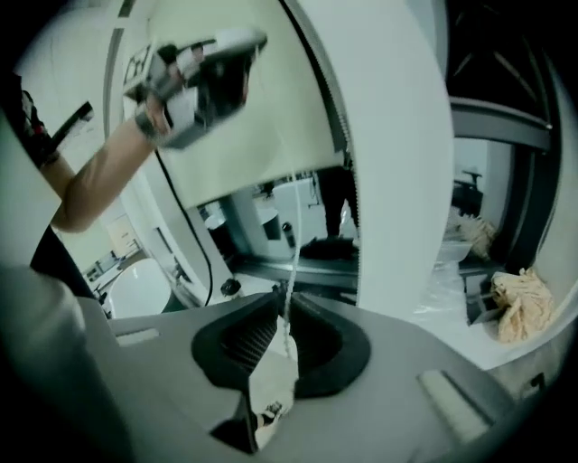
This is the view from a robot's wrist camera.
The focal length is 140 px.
Check which of the surface at x=386, y=202 and the surface at x=183, y=190 is farther from the camera. Reply in plain English.
Answer: That's the surface at x=183, y=190.
Check which of the surface at x=377, y=118 and the surface at x=245, y=165 is farther from the camera. Reply in plain English.
Answer: That's the surface at x=245, y=165.
Check which of the surface at x=269, y=118 and the surface at x=197, y=270 is farther from the camera. Reply in plain English.
Answer: That's the surface at x=197, y=270.
Please report the distance between the lens and the surface at x=369, y=176. Use millimeters. Reply in plain English.
Answer: The camera is 108 mm from the surface at x=369, y=176.
